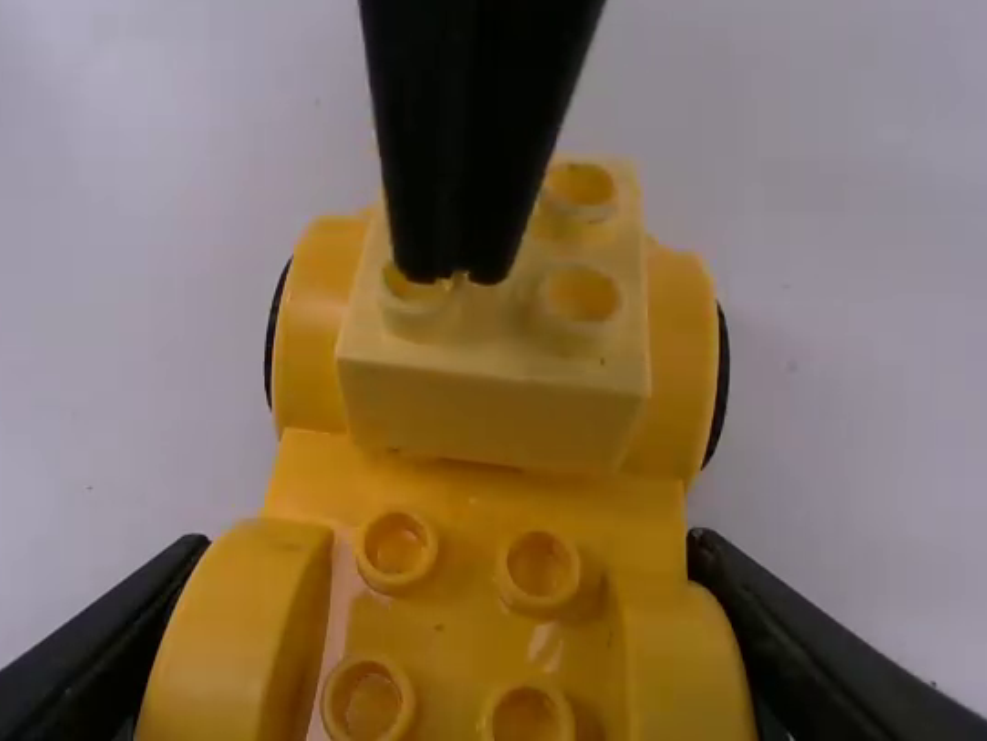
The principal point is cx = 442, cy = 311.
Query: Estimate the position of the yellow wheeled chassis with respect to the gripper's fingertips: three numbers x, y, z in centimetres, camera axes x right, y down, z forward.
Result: (0.2, -1.3, -0.8)
